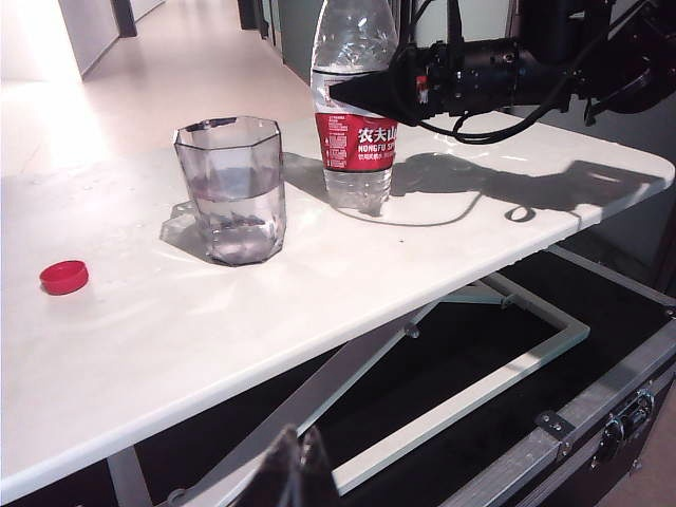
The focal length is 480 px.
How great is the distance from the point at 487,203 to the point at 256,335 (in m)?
0.278

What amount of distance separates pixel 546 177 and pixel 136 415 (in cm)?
46.2

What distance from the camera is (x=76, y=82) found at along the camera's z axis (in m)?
5.126

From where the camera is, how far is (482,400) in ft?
1.858

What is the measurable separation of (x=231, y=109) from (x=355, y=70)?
3.978 m

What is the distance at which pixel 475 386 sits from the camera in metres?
0.576

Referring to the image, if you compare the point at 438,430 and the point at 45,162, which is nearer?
the point at 438,430

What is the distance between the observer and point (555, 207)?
0.471 metres

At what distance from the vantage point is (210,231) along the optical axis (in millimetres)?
389

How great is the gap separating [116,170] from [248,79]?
474.9 cm

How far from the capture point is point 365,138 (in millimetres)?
435

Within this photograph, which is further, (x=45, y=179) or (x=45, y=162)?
(x=45, y=162)

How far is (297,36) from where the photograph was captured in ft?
15.625

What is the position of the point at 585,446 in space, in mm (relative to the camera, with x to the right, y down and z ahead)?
(285, 229, 575)

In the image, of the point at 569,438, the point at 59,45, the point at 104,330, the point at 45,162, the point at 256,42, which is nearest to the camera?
the point at 104,330

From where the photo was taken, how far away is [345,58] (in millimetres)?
402

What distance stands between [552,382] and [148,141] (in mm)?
3452

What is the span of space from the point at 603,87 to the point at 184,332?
39.1cm

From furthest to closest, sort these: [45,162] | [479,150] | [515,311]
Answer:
[45,162] > [515,311] > [479,150]

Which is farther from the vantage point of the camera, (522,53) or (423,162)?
(423,162)

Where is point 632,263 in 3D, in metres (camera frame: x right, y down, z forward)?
(0.723, 0.022, 1.223)

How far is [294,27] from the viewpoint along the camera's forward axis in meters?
4.781

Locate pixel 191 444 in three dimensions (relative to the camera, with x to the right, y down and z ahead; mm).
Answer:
(-160, 195, 495)
